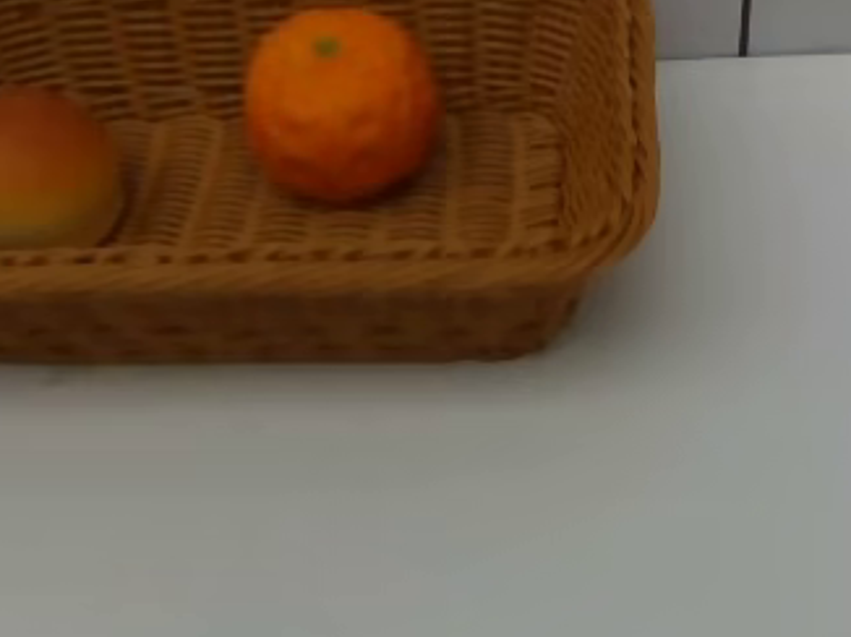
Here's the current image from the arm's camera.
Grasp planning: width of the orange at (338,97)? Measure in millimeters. I'd say 69 mm.
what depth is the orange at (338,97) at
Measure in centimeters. It's 56.0 cm away.
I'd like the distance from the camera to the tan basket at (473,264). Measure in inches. I'd estimate 19.2 in.
